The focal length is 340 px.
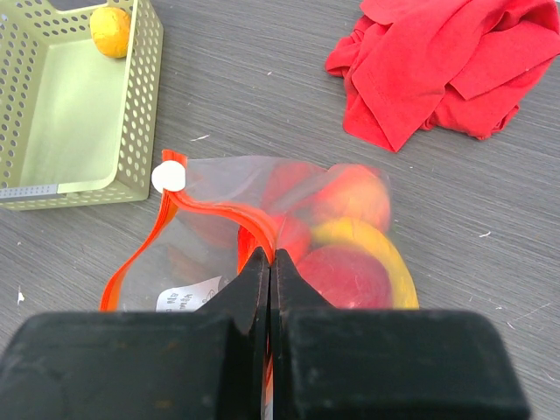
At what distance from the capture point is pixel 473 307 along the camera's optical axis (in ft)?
1.09

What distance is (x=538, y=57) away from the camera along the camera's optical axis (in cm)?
30.7

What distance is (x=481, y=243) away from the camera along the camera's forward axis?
0.35 meters

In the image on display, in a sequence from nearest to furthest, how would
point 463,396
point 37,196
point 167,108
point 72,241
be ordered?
1. point 463,396
2. point 37,196
3. point 72,241
4. point 167,108

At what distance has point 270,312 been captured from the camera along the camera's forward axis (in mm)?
89

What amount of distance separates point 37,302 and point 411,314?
49.0cm

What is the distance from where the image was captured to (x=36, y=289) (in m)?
0.41

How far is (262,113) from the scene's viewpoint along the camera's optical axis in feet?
1.42

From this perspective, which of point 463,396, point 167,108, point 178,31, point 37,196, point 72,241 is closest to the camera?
point 463,396

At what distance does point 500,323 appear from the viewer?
0.33 m

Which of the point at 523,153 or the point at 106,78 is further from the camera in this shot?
the point at 106,78

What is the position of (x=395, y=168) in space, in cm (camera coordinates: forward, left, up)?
(38.4, -13.4, 5.1)

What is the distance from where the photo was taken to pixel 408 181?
378mm

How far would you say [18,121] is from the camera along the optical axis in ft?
1.53

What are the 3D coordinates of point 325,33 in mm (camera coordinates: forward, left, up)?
(450, -65, 238)

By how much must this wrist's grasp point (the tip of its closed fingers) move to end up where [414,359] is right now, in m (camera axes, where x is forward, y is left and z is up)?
(-0.118, -0.015, 0.004)

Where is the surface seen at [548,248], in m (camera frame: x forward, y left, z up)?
(0.336, -0.270, -0.035)

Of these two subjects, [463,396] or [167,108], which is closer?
[463,396]

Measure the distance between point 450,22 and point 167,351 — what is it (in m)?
0.37

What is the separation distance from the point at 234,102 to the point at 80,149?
8.55 inches

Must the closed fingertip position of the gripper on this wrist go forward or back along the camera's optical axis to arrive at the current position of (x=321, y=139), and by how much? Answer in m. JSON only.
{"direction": "forward", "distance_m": 0.259}

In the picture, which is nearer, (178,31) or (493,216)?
(493,216)

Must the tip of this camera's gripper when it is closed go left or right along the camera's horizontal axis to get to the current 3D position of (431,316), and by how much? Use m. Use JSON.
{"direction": "right", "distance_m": 0.018}

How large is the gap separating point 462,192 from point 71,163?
0.48 metres

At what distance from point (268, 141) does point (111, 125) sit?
0.22 m

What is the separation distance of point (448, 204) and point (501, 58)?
145mm

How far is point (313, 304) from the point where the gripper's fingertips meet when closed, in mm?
65
